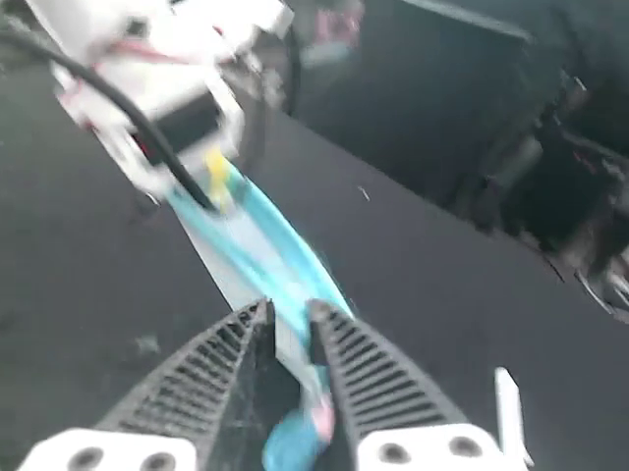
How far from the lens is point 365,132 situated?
0.744 metres

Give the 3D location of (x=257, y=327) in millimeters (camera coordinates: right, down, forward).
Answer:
(-14, 25, 116)

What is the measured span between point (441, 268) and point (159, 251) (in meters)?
0.266

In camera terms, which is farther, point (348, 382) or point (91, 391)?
point (91, 391)

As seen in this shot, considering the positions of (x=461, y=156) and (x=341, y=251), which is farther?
(x=461, y=156)

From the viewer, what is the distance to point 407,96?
661mm

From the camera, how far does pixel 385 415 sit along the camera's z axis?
84mm

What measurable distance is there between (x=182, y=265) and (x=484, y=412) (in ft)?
0.893

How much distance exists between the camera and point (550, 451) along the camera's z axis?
0.325 m

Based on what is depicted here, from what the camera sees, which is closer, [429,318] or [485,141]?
[429,318]

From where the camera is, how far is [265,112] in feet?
1.902

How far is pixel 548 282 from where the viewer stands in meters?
0.440

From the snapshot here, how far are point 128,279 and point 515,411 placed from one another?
0.326 meters

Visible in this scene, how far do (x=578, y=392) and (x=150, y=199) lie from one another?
1.361 ft

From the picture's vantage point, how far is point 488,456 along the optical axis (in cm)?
7.3

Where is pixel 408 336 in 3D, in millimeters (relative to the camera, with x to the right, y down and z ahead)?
(84, 89, 377)

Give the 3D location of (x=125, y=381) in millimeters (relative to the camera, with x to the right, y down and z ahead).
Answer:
(-129, 106, 315)

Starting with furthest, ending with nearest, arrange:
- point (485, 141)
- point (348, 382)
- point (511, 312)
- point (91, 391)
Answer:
point (485, 141), point (511, 312), point (91, 391), point (348, 382)

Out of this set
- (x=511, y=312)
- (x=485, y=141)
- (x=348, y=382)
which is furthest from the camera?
(x=485, y=141)

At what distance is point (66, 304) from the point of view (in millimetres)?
349

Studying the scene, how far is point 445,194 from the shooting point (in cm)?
73.6

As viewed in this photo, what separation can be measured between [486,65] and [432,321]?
368mm

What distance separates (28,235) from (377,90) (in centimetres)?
50.6
